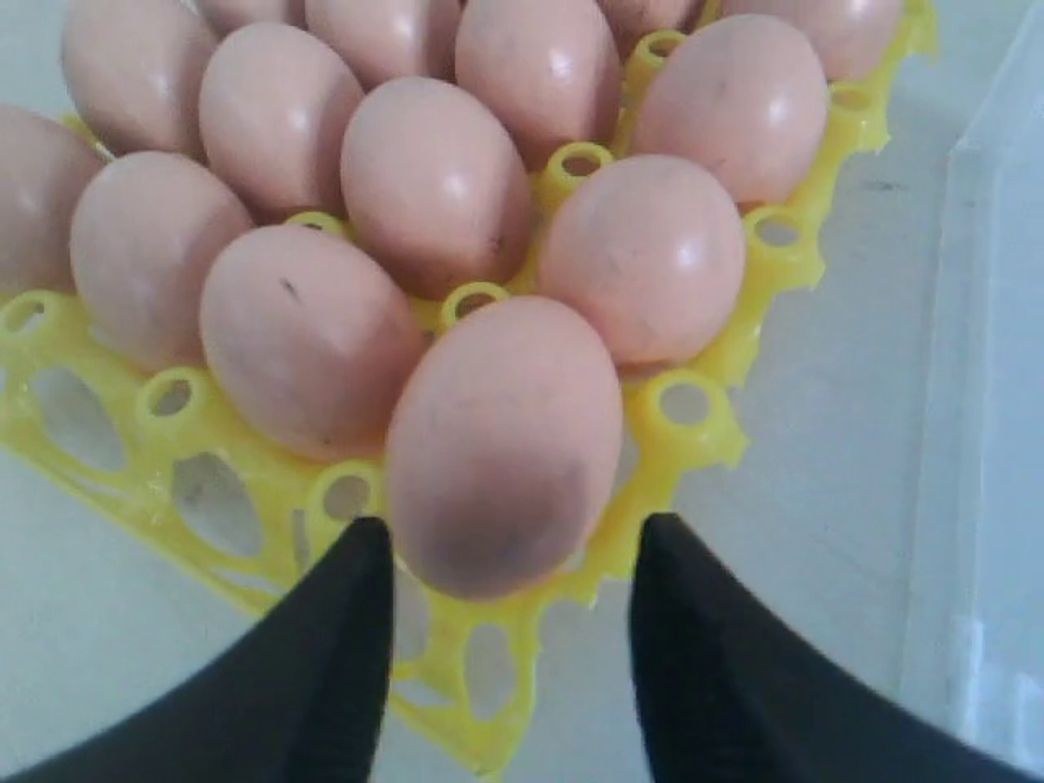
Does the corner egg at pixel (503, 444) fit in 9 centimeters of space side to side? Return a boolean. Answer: True
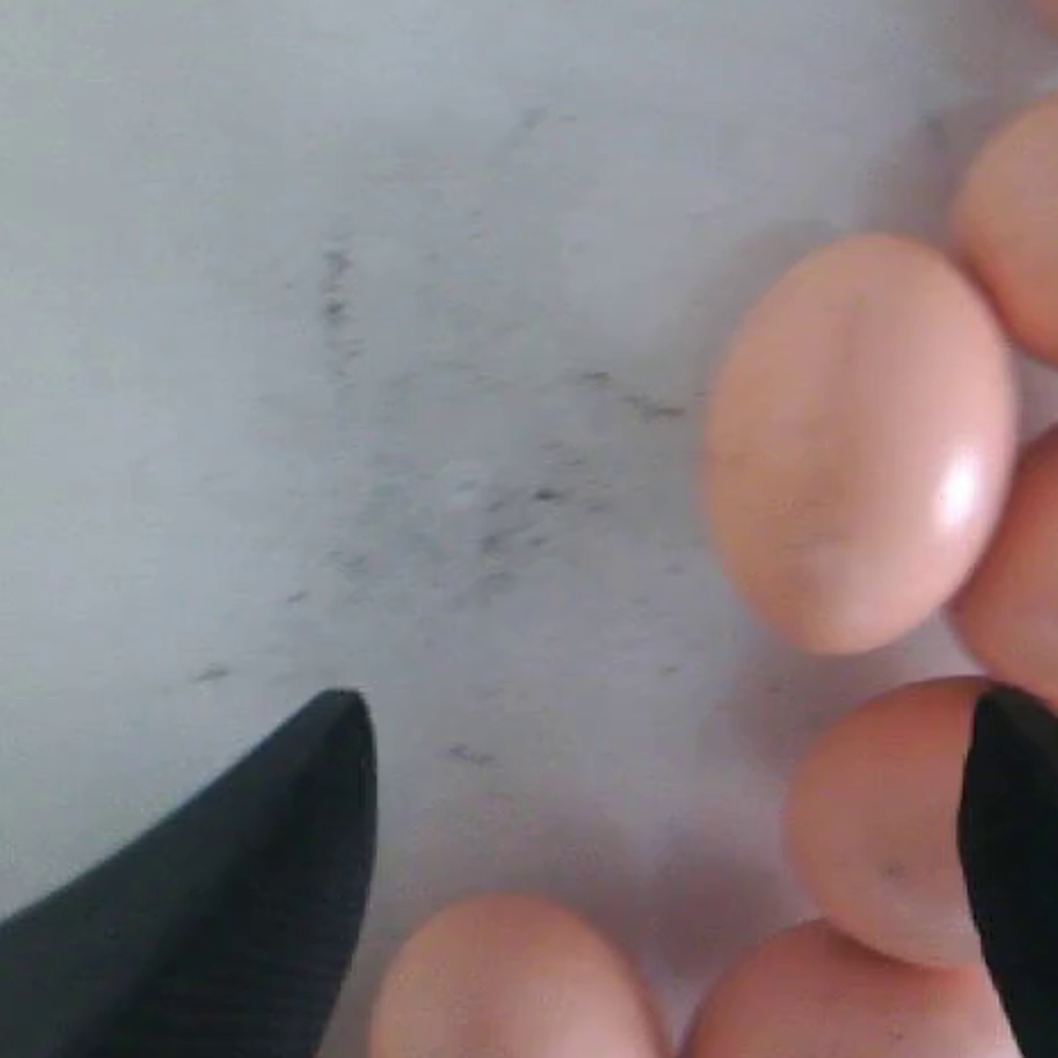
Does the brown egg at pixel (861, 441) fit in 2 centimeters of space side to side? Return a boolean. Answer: False
